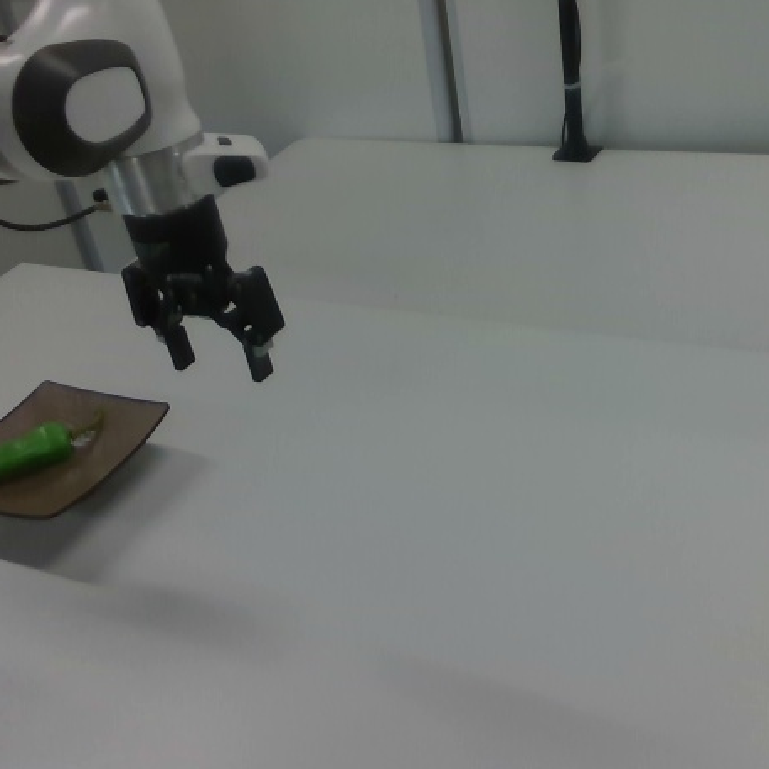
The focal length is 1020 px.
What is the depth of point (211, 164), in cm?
80.6
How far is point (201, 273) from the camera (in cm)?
85.2
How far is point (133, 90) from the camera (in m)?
0.73
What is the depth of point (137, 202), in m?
0.80
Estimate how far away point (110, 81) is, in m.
0.71
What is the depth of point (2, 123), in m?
0.68
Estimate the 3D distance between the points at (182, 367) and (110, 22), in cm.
32.5
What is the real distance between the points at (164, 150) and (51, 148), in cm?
10.8
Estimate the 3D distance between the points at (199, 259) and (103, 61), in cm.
18.3
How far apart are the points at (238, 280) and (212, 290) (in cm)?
3.5
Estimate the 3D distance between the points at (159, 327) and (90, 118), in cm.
25.5
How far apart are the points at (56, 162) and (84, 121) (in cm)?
3.4
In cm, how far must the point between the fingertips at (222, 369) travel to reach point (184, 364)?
4.3
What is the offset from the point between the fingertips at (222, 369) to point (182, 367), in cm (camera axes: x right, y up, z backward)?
-4.1, 0.1, -1.6
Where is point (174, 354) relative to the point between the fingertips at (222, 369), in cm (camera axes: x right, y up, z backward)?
-4.5, 1.4, -0.5
